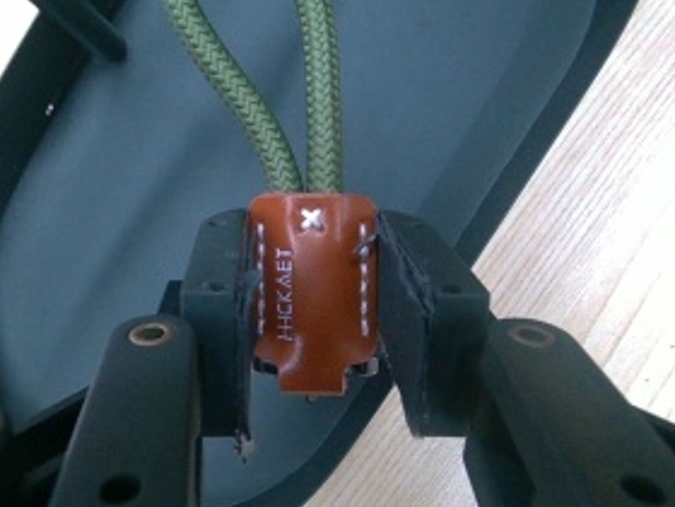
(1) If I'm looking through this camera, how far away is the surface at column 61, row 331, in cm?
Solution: 18.5 cm.
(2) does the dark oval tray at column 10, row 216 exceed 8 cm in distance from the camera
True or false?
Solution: True.
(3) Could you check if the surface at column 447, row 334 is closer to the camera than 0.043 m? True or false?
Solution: False.
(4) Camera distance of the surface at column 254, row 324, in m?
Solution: 0.095 m.
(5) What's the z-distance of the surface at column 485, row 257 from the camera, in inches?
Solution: 7.4 in.
